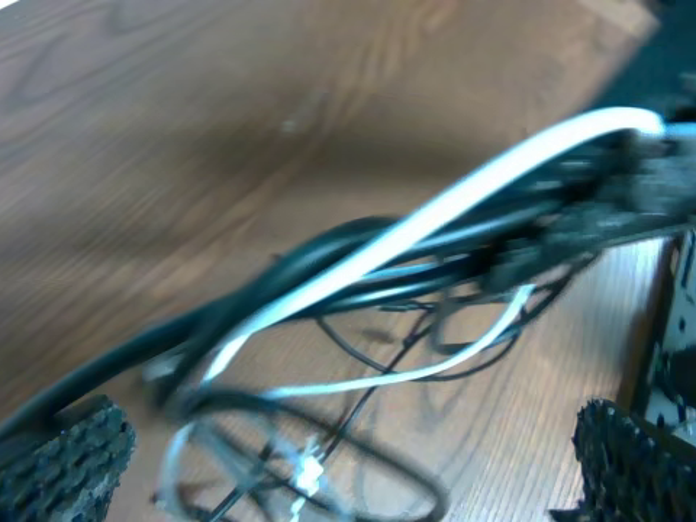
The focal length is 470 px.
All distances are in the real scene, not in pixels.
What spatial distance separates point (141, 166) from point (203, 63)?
0.504 feet

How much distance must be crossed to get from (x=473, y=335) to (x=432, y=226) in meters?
0.378

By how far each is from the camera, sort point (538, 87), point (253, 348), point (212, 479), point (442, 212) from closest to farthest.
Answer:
1. point (442, 212)
2. point (212, 479)
3. point (253, 348)
4. point (538, 87)

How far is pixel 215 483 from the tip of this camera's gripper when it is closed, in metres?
0.284

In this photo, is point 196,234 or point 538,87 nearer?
point 196,234

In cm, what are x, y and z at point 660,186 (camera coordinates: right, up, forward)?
(5.2, 1.2, 7.7)

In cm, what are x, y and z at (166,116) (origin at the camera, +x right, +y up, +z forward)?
(-18.1, 14.4, 47.0)

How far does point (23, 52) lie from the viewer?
1.534 feet

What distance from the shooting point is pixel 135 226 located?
409 mm

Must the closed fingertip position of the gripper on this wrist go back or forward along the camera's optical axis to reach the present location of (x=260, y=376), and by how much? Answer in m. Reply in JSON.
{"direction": "forward", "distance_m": 0.279}

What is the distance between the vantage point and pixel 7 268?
1.211 ft

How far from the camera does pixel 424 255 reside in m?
0.087

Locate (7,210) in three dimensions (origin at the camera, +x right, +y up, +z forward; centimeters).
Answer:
(-28.2, 4.1, 39.0)

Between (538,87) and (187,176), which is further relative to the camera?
(538,87)

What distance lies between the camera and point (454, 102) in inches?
22.72

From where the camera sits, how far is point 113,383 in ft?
1.145

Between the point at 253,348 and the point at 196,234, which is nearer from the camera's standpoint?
the point at 253,348

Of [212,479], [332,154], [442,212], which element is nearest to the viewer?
[442,212]

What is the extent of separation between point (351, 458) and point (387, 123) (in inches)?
14.01

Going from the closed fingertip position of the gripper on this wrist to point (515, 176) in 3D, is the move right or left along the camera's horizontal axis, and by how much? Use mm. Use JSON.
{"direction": "right", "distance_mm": 28}

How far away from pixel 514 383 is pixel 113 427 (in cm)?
39.1

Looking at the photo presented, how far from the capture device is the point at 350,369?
392 millimetres

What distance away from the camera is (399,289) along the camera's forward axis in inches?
3.59

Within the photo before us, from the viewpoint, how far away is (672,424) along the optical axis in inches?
15.96

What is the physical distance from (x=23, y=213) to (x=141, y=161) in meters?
0.106

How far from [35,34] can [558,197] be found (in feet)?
1.904

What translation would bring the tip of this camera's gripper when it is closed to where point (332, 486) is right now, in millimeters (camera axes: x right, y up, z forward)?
(-11, -133, 252)
